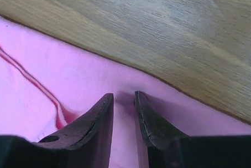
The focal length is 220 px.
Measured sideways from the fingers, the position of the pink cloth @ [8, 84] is 110mm to the left.
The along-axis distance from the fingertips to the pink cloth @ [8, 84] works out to 40mm.
